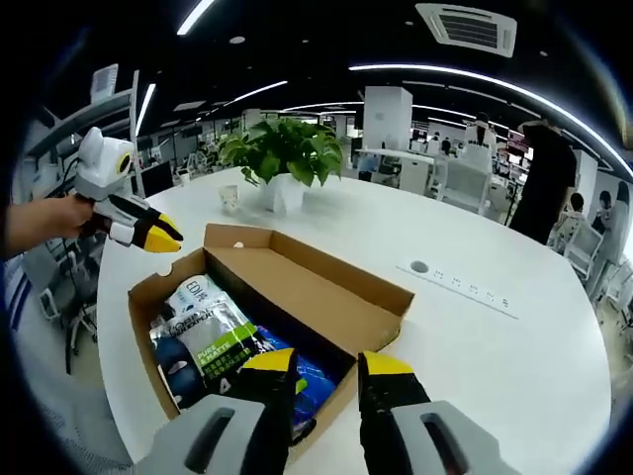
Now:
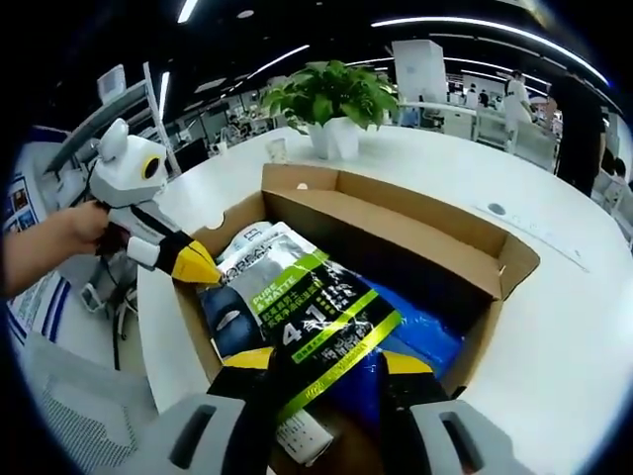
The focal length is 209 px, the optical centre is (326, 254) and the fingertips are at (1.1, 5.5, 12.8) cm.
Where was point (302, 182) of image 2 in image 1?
[238, 241]
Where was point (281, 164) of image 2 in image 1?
[222, 223]
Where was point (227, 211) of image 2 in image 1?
[175, 263]
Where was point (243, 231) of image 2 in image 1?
[186, 281]
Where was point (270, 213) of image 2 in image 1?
[209, 267]
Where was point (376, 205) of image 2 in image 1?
[301, 266]
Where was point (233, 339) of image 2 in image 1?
[182, 383]
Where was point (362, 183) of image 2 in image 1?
[290, 245]
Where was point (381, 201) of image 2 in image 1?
[305, 263]
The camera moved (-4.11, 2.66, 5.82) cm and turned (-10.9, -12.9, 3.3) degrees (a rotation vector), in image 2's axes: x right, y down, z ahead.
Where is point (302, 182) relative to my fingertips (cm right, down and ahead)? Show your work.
Same point in image 1: (238, 241)
Lens distortion: too large to triangulate
Depth by eye ≈ 31.5 cm
Right of the camera ≈ -3.8 cm
Down from the camera ≈ -11.3 cm
From the fingertips = (right, down, depth) - fingertips = (-3.8, -11.3, 31.5) - (1.1, 5.5, 12.8) = (-4.9, -16.8, 18.7) cm
Between the fingers? no
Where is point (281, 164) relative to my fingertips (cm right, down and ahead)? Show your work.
Same point in image 1: (222, 223)
Lens distortion: too large to triangulate
Depth by eye ≈ 28.0 cm
Right of the camera ≈ -6.5 cm
Down from the camera ≈ -13.1 cm
From the fingertips = (right, down, depth) - fingertips = (-6.5, -13.1, 28.0) - (1.1, 5.5, 12.8) = (-7.6, -18.6, 15.2) cm
Between the fingers? no
